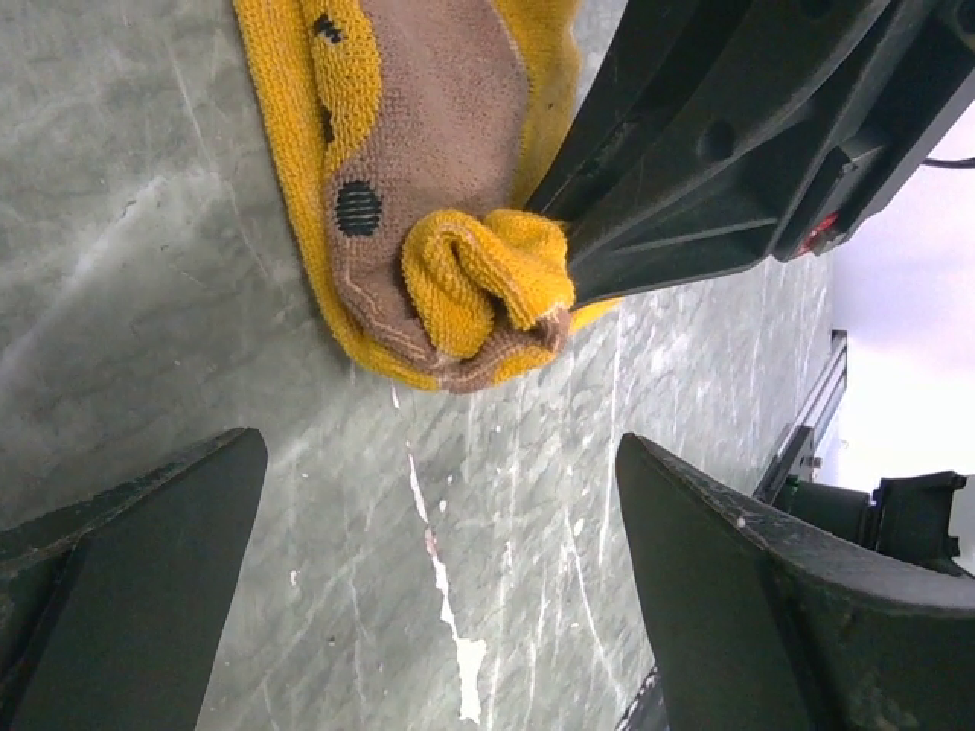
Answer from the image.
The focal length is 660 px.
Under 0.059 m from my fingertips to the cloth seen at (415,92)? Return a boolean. false
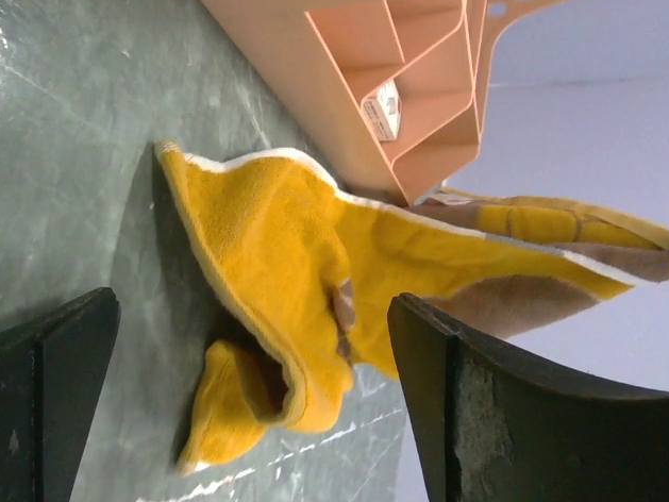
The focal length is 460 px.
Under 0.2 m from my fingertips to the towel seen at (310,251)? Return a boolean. true
